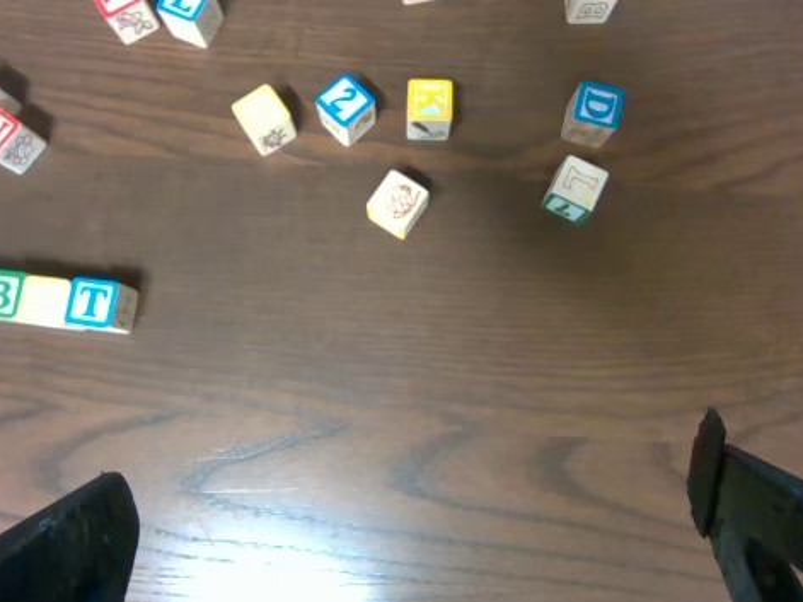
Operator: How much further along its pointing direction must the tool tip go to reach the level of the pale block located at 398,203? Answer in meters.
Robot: around 0.285 m
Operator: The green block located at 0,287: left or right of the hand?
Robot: left
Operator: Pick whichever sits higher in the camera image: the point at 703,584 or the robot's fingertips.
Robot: the robot's fingertips
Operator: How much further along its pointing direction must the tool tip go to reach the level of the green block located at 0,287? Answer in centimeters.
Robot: around 24.8 cm
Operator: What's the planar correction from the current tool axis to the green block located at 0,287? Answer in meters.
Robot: left: 0.256 m, then down: 0.063 m
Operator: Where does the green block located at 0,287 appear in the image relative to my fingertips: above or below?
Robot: above
